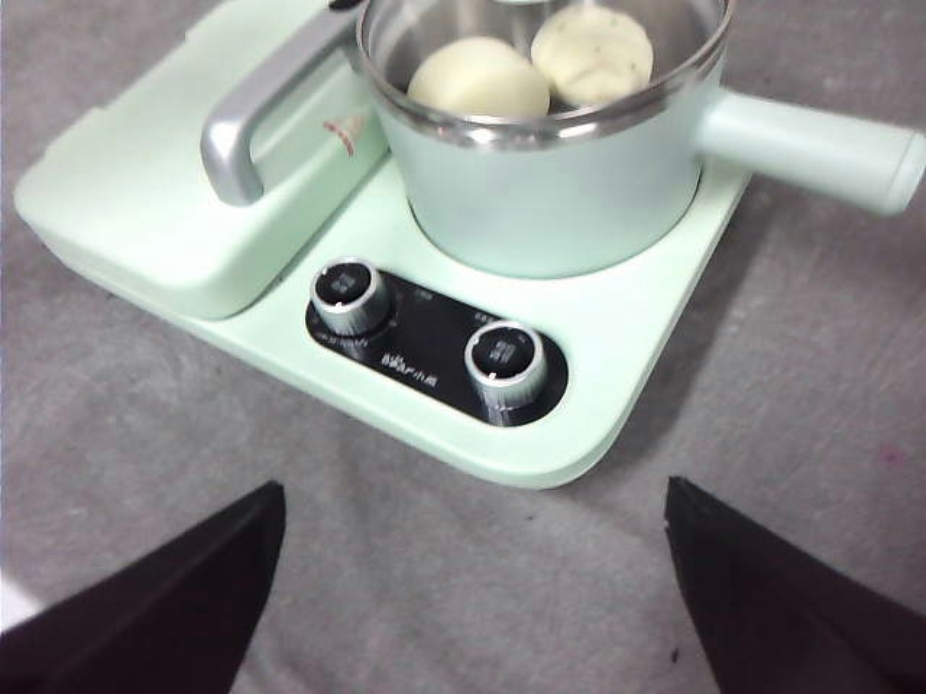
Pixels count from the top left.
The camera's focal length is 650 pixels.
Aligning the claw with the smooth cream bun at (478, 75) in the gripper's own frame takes 1mm right and 78mm up.
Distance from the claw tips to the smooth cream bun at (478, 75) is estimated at 221mm.
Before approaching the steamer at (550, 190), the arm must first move 30mm right and 36mm up.
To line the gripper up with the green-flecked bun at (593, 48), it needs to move 53mm right.
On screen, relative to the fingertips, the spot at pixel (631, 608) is lower.
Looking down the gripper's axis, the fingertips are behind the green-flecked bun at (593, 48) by 220mm.
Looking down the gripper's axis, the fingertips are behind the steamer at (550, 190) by 161mm.
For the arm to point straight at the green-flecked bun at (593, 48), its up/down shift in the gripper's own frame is 90mm up.
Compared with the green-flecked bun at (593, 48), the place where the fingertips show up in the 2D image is lower.
